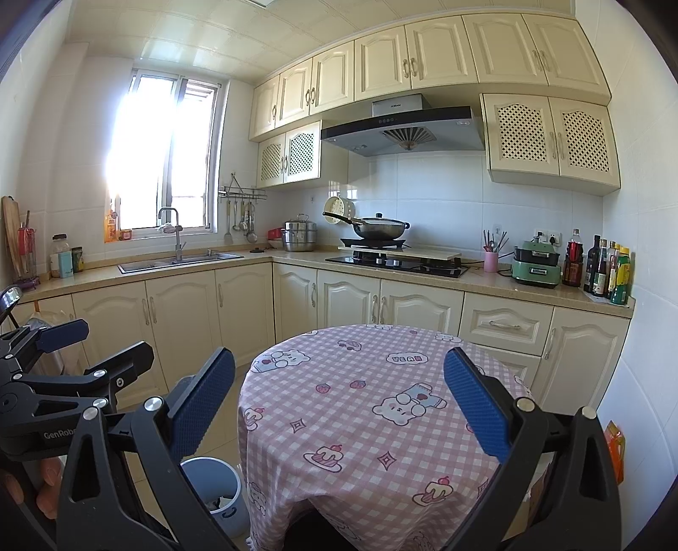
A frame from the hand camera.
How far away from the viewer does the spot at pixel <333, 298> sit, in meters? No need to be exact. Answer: About 1.45 m from the camera.
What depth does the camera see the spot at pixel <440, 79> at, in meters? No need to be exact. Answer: Estimated at 1.00 m.
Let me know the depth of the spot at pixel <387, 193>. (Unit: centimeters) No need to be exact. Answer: It's about 178 cm away.
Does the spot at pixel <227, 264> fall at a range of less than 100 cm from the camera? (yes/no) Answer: no
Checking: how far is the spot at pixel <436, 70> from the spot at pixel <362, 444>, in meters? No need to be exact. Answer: That's roughly 1.58 m.
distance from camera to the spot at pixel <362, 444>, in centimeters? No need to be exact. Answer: About 31 cm.
